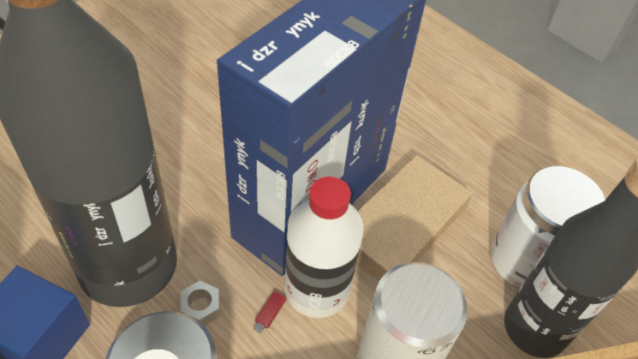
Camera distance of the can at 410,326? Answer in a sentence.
I'd say 43.2 centimetres.

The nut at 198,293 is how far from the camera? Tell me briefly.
Roughly 56.1 centimetres from the viewpoint.

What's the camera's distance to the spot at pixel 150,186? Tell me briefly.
Roughly 47.0 centimetres from the viewpoint.

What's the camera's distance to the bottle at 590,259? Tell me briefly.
44.1 centimetres from the camera.

